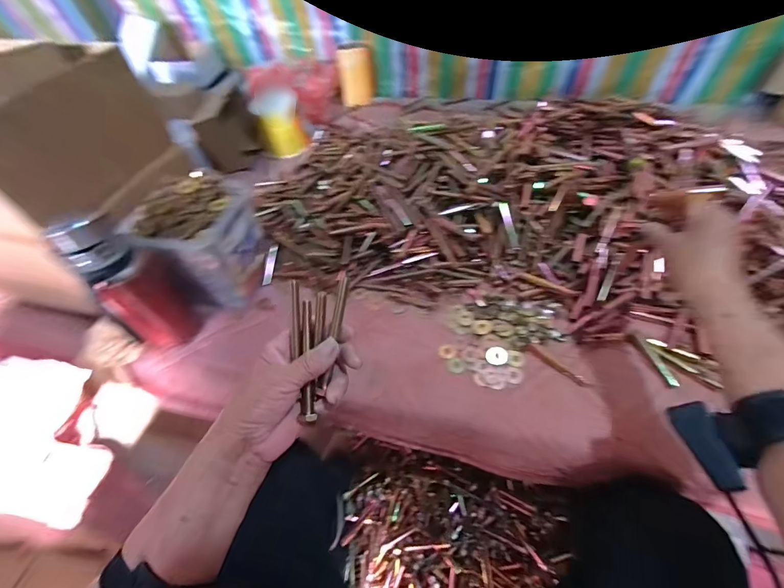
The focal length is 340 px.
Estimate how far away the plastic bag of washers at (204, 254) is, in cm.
56.3
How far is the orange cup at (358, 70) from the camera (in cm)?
97.1
